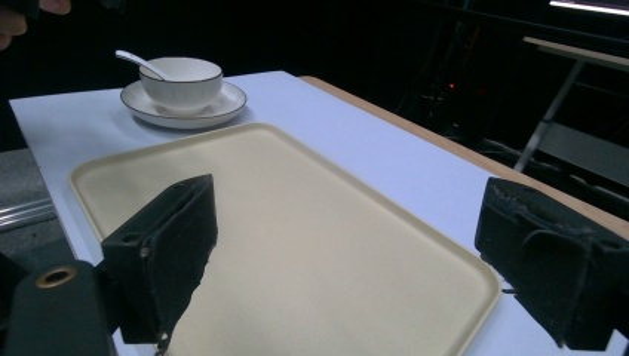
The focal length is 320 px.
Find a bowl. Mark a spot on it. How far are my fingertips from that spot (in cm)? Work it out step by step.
Where the fingertips would meet: pixel (339, 196), depth ≈ 11.2 cm
Bowl: pixel (184, 92), depth ≈ 44.1 cm
Forward = object depth - fingertip depth = 44.1 - 11.2 = 32.9 cm
Right of the fingertips ≈ -18.6 cm
Down from the fingertips ≈ -12.3 cm
Distance = √(forward² + right² + down²) = √(32.9² + (-18.6)² + (-12.3)²) = 39.7 cm
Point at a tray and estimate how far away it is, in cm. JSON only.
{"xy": [337, 278], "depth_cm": 28.4}
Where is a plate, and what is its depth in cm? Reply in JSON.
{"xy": [226, 107], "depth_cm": 51.5}
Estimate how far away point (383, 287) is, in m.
0.283
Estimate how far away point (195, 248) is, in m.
0.086
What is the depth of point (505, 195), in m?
0.078
